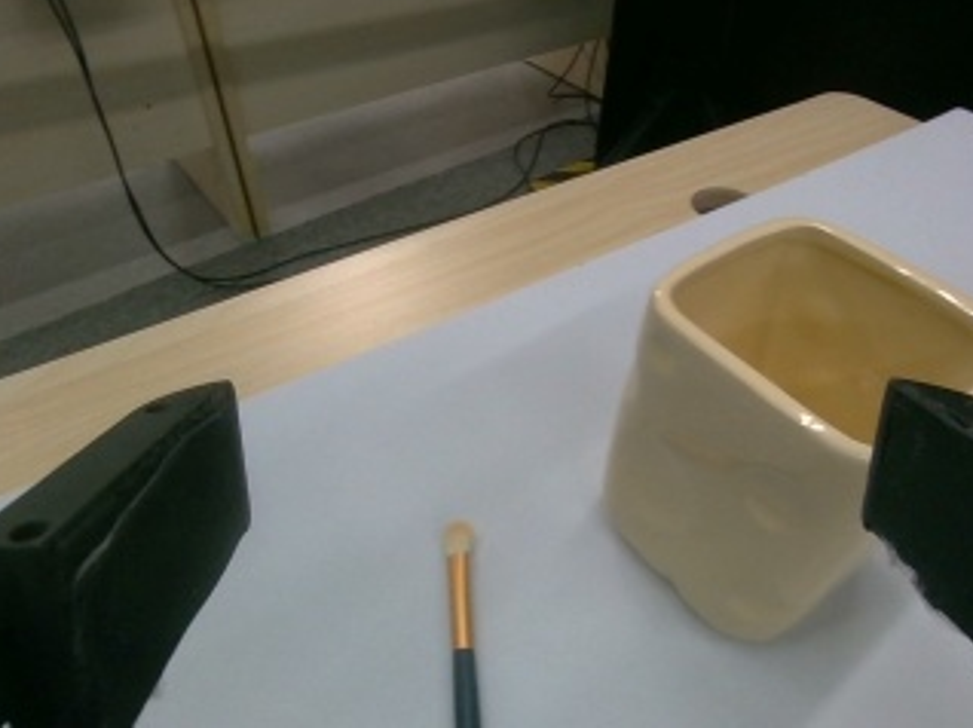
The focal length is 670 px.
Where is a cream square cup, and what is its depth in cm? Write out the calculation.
Location: (794, 316)
Edge pixels: (643, 559), (898, 261)
Apparent span = sqrt((898 - 643)^2 + (559 - 261)^2) = 392 px
Physical span ≈ 12.7 cm
Depth = focal length * physical span / apparent span = 670 * 12.7 / 392 = 21.7 cm
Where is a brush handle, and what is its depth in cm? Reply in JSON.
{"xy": [466, 665], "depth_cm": 21.7}
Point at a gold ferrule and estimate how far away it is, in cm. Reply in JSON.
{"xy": [457, 564], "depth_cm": 24.1}
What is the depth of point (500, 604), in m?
0.236
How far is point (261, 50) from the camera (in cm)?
123.7
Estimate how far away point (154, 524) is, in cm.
6.6
